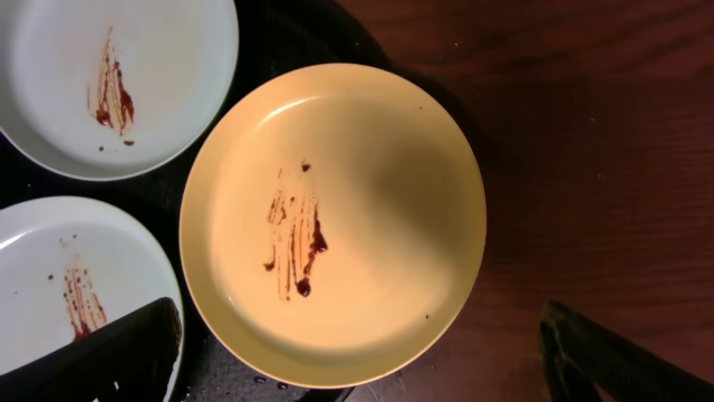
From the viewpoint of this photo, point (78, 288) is 23.7 cm away.
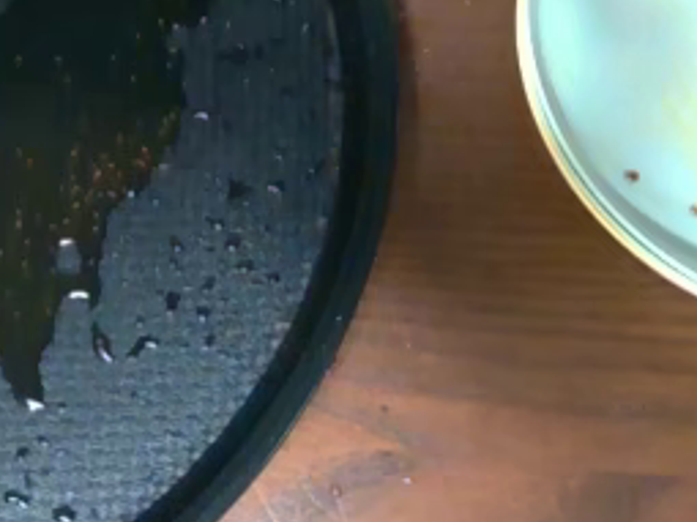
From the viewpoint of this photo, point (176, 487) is 25.6 cm away.
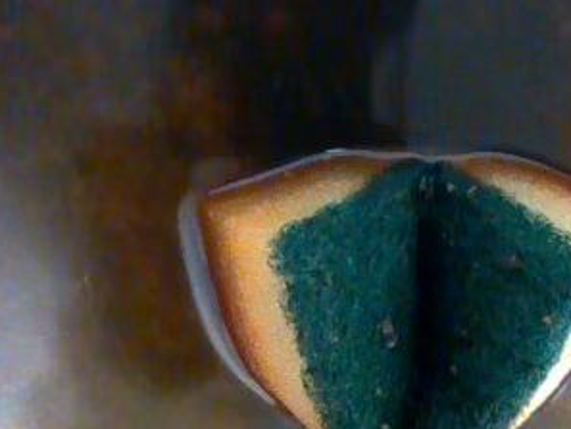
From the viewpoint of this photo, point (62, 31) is 7.5 cm away.
